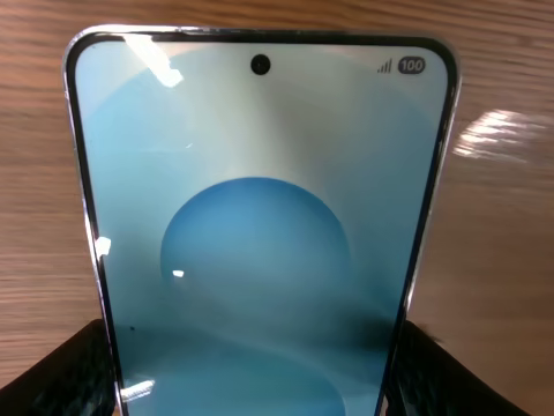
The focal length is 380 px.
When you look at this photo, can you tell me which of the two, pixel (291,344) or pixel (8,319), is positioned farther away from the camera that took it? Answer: Pixel (8,319).
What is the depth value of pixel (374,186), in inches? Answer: About 3.0 in.
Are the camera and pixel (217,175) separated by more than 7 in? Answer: No.
